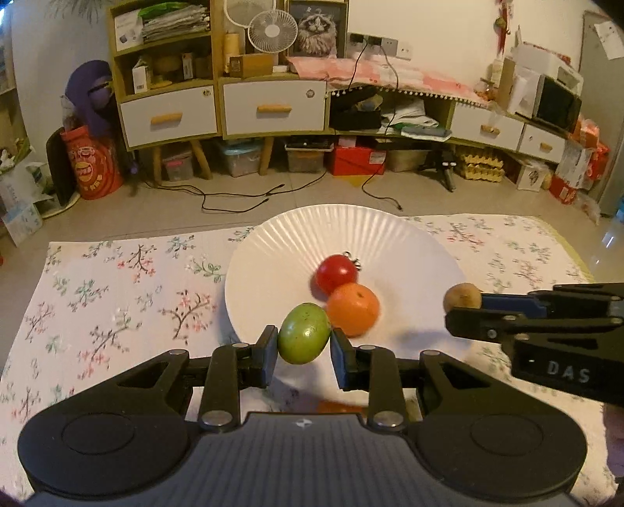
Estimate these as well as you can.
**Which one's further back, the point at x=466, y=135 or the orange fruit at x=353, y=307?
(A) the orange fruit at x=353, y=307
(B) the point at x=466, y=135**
(B) the point at x=466, y=135

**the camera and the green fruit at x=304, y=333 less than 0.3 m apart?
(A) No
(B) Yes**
(B) Yes

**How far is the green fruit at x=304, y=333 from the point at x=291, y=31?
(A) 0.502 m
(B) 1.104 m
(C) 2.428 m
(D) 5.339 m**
(B) 1.104 m

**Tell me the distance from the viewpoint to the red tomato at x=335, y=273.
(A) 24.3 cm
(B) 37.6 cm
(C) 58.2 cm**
(A) 24.3 cm

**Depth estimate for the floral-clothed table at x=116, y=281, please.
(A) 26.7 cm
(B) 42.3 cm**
(A) 26.7 cm

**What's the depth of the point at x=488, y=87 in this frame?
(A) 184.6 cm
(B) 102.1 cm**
(B) 102.1 cm

